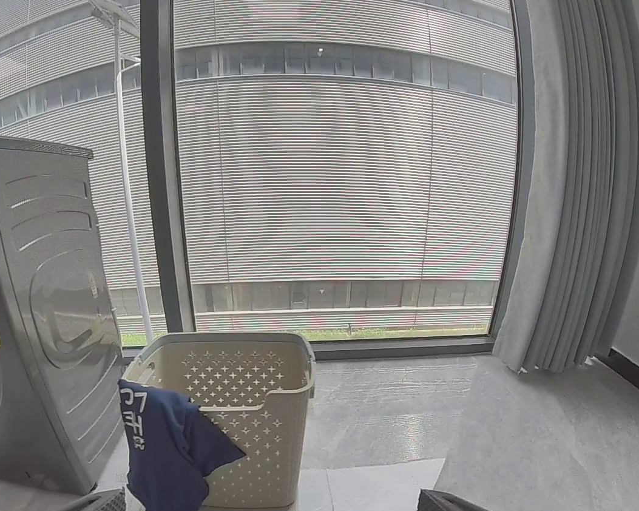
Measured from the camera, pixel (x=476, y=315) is 1465 mm away.
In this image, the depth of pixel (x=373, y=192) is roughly 1266 mm.
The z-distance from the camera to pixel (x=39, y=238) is 487 mm.
